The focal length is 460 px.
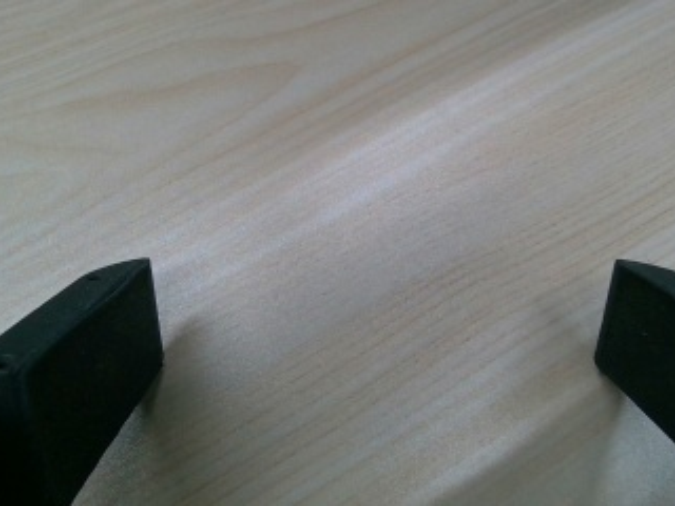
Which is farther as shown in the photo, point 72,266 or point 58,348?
point 72,266

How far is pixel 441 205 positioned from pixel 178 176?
0.302 ft

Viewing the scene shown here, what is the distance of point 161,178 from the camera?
16.0 cm

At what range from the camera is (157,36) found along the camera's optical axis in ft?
0.64

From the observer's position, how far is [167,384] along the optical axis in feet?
0.42

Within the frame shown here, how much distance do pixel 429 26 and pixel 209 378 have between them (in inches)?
6.61

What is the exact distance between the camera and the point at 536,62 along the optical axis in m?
0.19

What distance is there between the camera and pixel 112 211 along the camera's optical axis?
154 mm

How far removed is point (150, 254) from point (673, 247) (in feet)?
0.55

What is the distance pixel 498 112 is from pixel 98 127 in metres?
0.15

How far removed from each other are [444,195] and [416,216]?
0.01 m

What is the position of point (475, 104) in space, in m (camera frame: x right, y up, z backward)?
(0.053, 0.057, -0.176)

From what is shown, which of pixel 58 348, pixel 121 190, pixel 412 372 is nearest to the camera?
pixel 58 348

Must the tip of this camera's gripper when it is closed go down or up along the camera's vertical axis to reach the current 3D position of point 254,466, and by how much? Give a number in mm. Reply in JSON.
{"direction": "down", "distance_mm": 48}

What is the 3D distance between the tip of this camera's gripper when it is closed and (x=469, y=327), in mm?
40

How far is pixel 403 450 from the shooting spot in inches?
4.72

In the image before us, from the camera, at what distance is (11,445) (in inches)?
2.39

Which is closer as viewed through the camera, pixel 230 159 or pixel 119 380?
pixel 119 380

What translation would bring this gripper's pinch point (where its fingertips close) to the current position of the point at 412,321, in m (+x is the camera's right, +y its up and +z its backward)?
(0.013, -0.013, -0.023)

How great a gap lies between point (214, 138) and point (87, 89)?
0.194ft

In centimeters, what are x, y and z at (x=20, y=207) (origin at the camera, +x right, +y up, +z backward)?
(-10.8, 1.5, -15.4)

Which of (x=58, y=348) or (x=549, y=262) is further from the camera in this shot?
(x=549, y=262)

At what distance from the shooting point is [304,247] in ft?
0.48

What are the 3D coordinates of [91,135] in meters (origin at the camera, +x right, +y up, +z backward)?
(-0.091, 0.044, -0.169)

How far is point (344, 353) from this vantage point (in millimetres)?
132

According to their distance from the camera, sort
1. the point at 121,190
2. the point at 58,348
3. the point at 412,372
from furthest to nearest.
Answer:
the point at 121,190 > the point at 412,372 > the point at 58,348

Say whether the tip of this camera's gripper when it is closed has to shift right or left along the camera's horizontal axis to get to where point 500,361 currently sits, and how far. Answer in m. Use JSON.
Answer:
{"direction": "right", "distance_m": 0.038}
